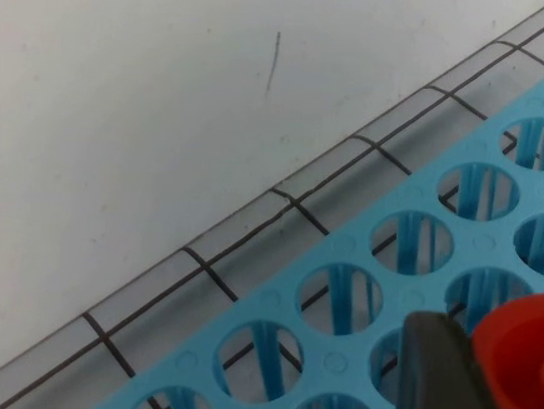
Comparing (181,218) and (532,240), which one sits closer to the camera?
(532,240)

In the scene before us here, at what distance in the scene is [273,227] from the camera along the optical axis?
0.37 m

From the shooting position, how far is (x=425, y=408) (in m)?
0.09

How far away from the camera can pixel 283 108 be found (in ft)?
1.14

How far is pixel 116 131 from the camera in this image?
0.962 feet

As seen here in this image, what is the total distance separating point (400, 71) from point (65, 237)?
0.19 m

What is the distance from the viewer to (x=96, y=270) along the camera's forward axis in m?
0.33

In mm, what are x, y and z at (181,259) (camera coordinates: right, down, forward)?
(-42, 26, 358)

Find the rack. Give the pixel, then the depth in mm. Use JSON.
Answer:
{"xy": [201, 364], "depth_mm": 241}

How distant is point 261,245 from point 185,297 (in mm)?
44

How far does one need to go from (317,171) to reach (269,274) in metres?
0.07

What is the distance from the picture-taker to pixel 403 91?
15.73 inches

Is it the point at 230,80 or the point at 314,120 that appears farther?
the point at 314,120

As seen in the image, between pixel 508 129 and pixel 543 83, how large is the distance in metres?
0.03

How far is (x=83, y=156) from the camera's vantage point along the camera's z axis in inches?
11.42

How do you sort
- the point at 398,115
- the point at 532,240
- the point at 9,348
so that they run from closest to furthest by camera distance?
the point at 532,240, the point at 9,348, the point at 398,115

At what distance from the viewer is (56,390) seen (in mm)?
318

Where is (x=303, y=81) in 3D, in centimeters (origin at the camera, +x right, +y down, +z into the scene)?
(1.4, -5.6, 34.4)
